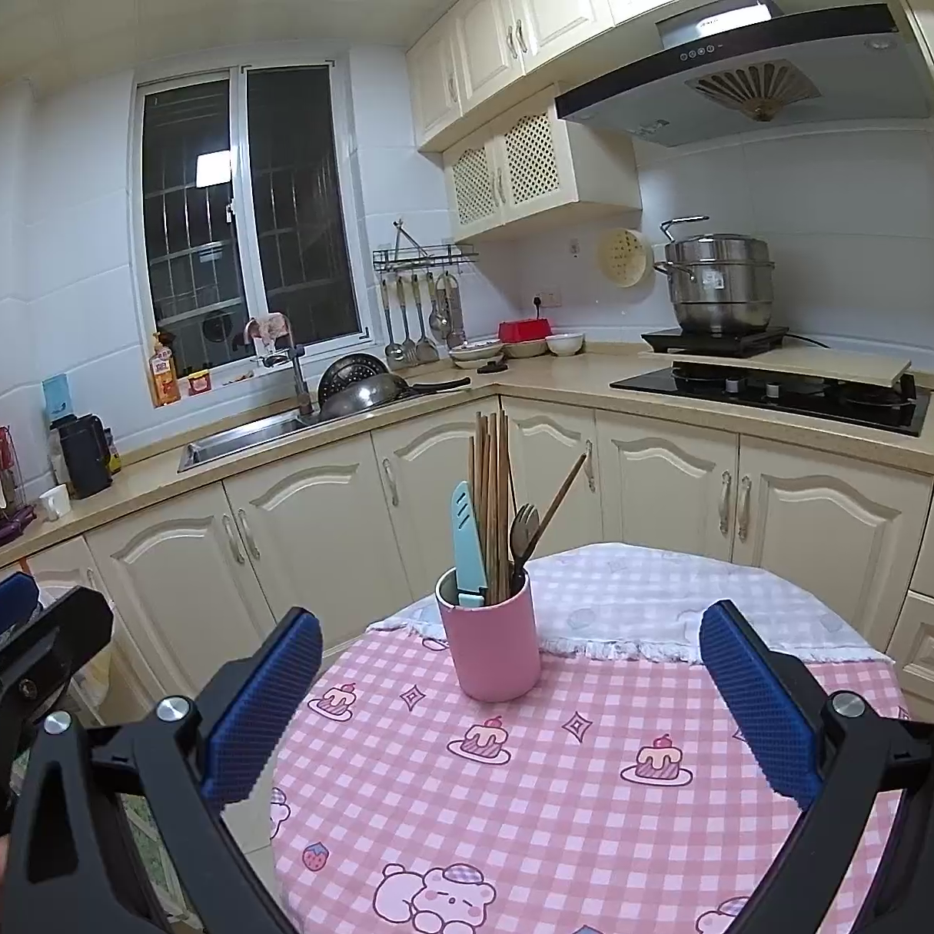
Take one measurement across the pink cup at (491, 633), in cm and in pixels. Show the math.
Actual size ≈ 7.5 cm
Edges: (448, 639), (535, 628)
Apparent size = √((535 - 448)² + (639 - 628)²) = 88 px
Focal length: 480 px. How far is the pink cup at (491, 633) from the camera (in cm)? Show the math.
Distance from the camera = focal length · actual size / apparent size = 480 · 7.5 / 88 = 40.9 cm
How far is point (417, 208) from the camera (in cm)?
172.8
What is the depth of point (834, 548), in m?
0.73
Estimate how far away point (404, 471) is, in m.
1.34
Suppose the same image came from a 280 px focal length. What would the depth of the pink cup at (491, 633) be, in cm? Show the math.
Distance from the camera = focal length · actual size / apparent size = 280 · 7.5 / 88 = 23.9 cm
